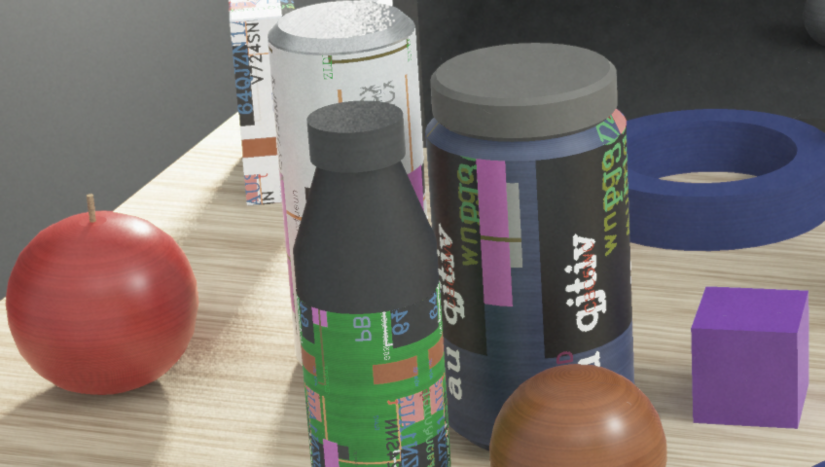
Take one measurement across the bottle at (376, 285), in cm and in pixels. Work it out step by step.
True size ≈ 4.5 cm
Edges: (296, 291), (439, 281)
Apparent size = √((439 − 296)² + (291 − 281)²) = 143 px
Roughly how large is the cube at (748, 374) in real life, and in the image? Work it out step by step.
True size ≈ 5.0 cm
Edges: (747, 425), (752, 288)
Apparent size = √((752 − 747)² + (425 − 288)²) = 137 px
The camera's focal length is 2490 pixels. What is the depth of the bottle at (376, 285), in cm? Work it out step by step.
Depth = focal length × true size ÷ apparent size = 2490 × 4.5 ÷ 143 = 78.4 cm
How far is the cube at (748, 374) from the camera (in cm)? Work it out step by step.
Depth = focal length × true size ÷ apparent size = 2490 × 5.0 ÷ 137 = 90.9 cm
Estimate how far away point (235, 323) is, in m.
0.98
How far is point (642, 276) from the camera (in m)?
1.00
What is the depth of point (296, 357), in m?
0.94
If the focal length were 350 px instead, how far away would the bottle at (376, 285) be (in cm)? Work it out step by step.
Depth = focal length × true size ÷ apparent size = 350 × 4.5 ÷ 143 = 11.0 cm
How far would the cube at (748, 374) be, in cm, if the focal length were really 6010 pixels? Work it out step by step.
Depth = focal length × true size ÷ apparent size = 6010 × 5.0 ÷ 137 = 219.3 cm
